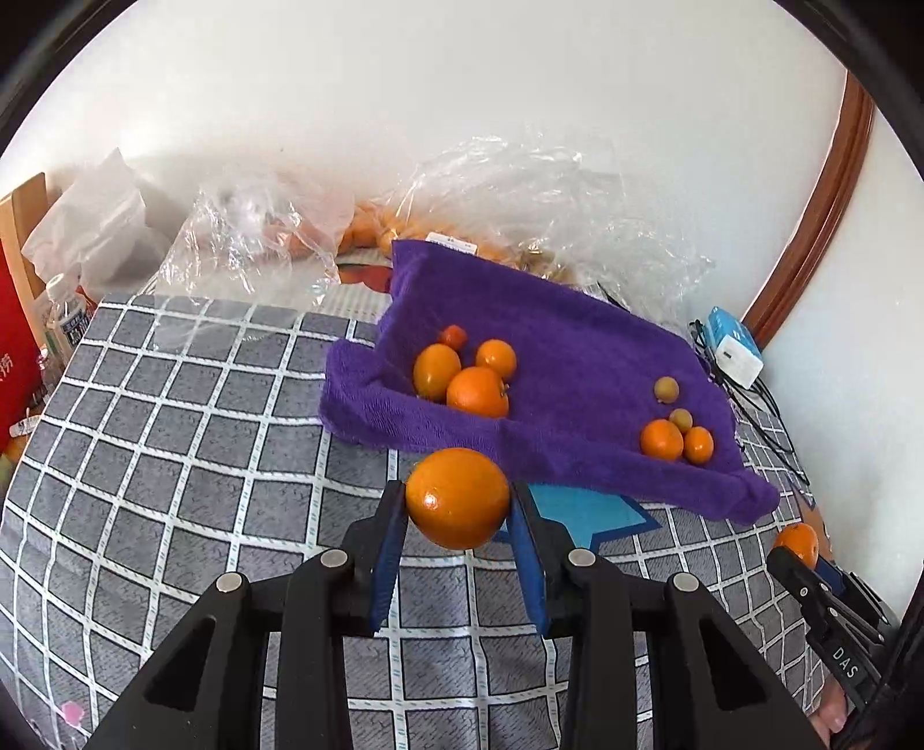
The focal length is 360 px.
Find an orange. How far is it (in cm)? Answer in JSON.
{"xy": [457, 493], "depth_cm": 10.3}
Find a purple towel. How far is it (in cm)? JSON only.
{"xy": [592, 363], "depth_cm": 32.7}
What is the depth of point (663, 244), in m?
0.369
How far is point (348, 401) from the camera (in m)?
0.201
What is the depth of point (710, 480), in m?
0.225
